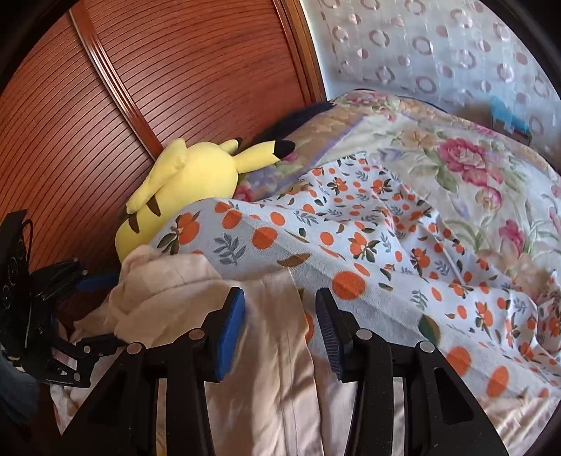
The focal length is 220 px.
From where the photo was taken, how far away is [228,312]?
0.096m

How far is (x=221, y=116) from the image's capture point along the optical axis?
621 mm

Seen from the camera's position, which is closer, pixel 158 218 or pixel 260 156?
pixel 158 218

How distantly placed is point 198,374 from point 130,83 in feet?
2.111

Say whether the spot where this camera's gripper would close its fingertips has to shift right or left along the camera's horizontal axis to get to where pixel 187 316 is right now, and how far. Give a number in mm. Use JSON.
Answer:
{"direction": "left", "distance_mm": 58}

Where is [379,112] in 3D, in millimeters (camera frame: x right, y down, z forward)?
(375, -475, 666)

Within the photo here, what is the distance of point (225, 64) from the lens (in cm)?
52.3

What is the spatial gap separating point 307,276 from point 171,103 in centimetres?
61.6

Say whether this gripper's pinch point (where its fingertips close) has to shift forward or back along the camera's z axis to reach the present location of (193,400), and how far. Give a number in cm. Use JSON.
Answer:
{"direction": "back", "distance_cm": 8.3}

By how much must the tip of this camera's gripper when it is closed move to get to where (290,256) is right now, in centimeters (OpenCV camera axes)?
(0.7, -2.4, 2.7)

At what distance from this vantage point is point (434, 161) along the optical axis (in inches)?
19.35

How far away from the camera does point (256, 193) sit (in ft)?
1.553

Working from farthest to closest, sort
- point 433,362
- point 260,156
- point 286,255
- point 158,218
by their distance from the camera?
point 260,156
point 158,218
point 286,255
point 433,362

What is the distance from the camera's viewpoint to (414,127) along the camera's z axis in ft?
1.992

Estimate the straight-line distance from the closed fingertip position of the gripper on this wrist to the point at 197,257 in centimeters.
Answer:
7.4

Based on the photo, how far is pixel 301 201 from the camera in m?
0.435

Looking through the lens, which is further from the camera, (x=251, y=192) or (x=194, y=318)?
(x=251, y=192)

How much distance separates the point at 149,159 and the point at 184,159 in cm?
22.9

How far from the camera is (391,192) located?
46.1cm

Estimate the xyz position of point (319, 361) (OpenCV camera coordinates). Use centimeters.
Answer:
(2.2, 6.6, 10.5)

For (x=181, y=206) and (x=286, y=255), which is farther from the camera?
(x=181, y=206)

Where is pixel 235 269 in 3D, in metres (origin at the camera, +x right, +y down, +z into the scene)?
(-0.032, 0.023, 0.161)

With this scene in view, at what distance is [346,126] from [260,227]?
0.606 m

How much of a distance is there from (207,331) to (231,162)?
1.454 feet

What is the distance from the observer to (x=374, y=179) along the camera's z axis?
495mm

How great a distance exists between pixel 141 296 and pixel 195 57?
0.662 meters

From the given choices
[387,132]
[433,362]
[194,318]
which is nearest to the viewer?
[433,362]
